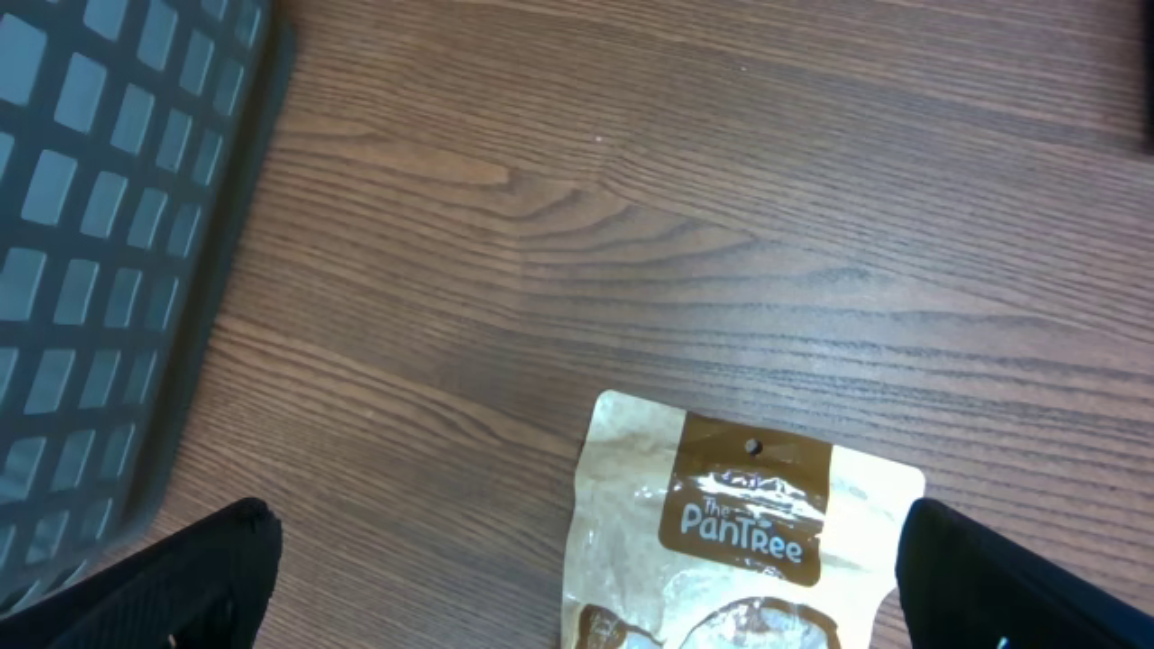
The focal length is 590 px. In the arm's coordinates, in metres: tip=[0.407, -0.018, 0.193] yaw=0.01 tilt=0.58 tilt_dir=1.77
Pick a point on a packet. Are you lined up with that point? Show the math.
Packet: pixel (734, 530)
Going straight down, the gripper lands at: (627, 440)
Error right in the picture ≈ 0.050 m
Error up in the picture ≈ -0.038 m
Picture right, in the arm's axes = (cos(yaw), sin(yaw)) = (cos(0.01), sin(0.01)) = (1.000, 0.010)
Picture up, in the arm's axes = (-sin(yaw), cos(yaw)) = (-0.010, 1.000)
Move = error right · picture right + error up · picture up = 0.050 · (1.000, 0.010) + (-0.038) · (-0.010, 1.000) = (0.050, -0.037) m
New position = tip + move = (0.407, -0.018) + (0.050, -0.037) = (0.457, -0.055) m
Length of the move = √(0.050² + (-0.037)²) = 0.062 m
Lined up (within 0.02 m)? 0.062 ≥ 0.02, so no
